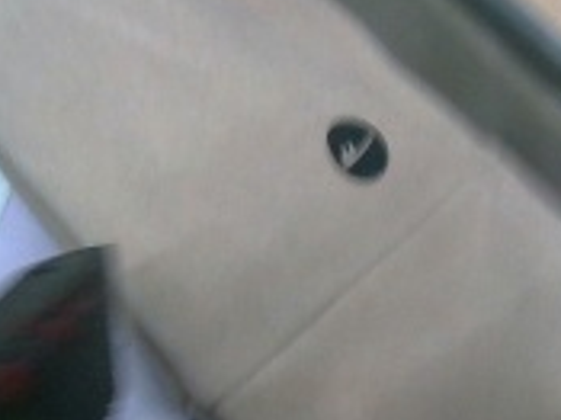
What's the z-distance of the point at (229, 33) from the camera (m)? Close to 0.156 metres.
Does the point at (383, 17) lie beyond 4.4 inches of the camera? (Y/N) Y
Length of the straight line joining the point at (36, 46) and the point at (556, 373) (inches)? They're about 4.8 inches apart.
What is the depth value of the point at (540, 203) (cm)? I'd estimate 14.9 centimetres.
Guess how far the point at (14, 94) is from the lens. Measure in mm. 146 millimetres.
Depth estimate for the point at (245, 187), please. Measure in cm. About 14.0 centimetres.
